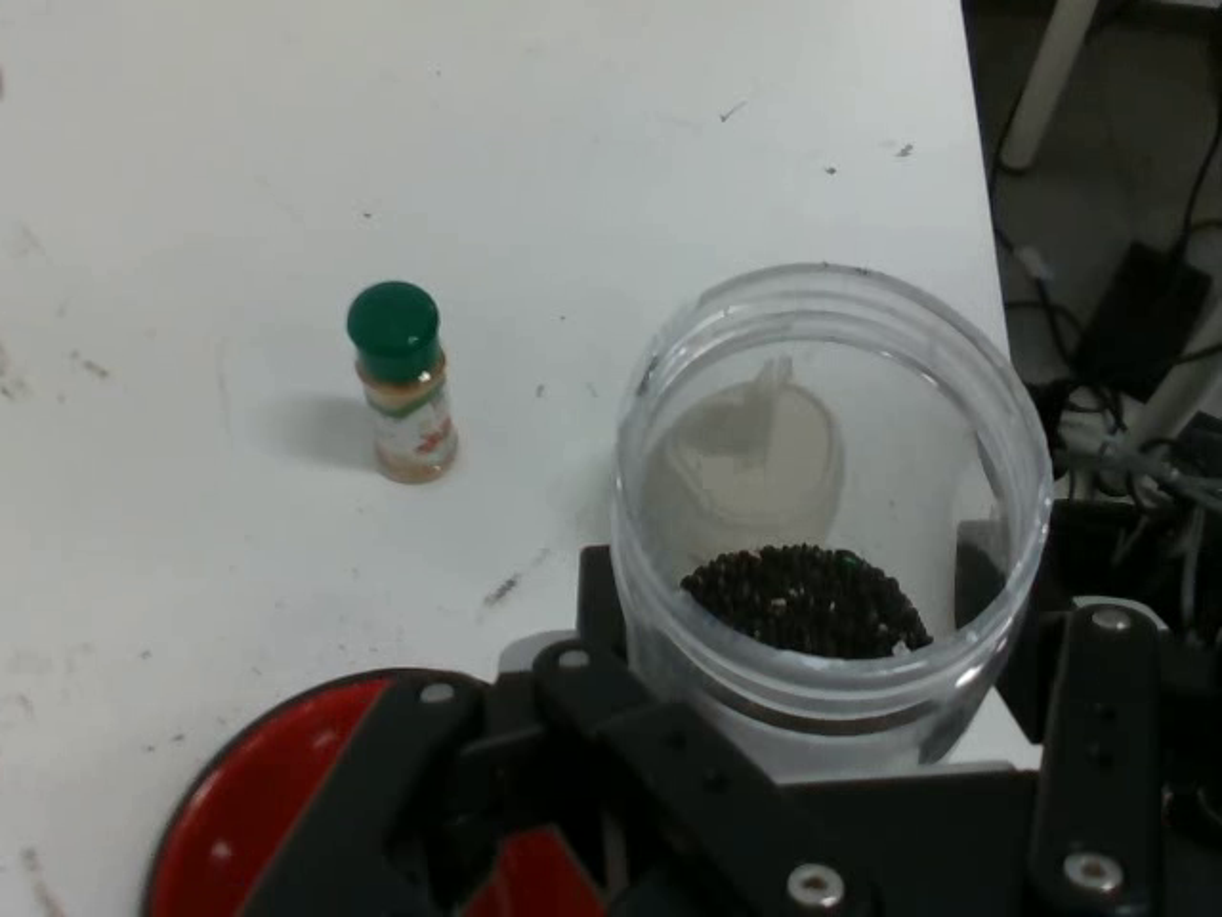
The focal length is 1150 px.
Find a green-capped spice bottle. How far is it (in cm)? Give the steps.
Location: (392, 316)
Opposite edges: (365, 388), (446, 375)
Apparent size = √((446 - 365)² + (388 - 375)²) = 82 px
True size ≈ 3.3 cm
Depth = focal length · true size / apparent size = 1150 · 3.3 / 82 = 46.3 cm
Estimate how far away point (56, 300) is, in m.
0.574
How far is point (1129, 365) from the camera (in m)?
1.250
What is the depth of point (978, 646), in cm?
15.2
